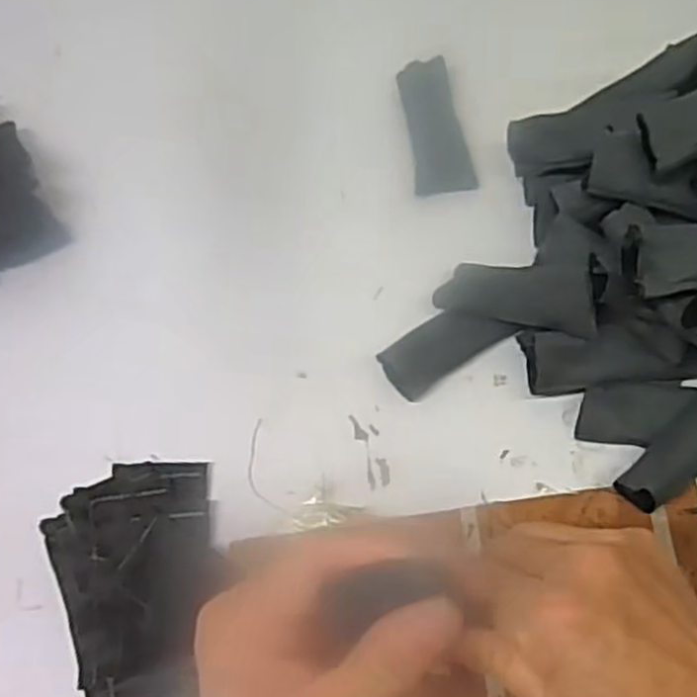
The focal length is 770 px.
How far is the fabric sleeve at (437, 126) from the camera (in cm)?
54.1
